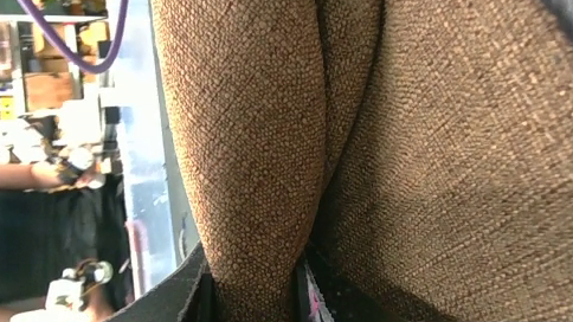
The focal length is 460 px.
1. Where's the cloth @ (x=380, y=98) relative to the claw, left or right?
Right
2. How far does the camera sit from the cloth @ (x=380, y=98)? Measure in m.
About 0.10m
